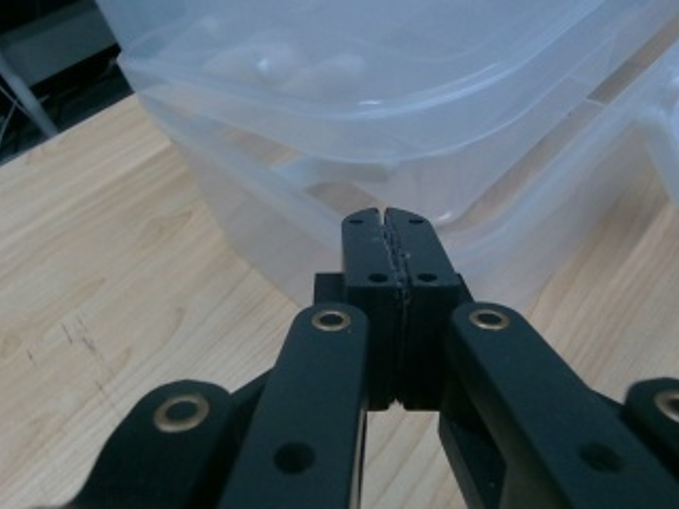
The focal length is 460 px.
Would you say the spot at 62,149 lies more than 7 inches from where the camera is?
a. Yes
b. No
a.
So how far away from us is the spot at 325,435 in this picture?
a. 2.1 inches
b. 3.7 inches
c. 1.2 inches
a.
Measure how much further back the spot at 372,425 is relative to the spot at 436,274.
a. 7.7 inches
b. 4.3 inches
b.
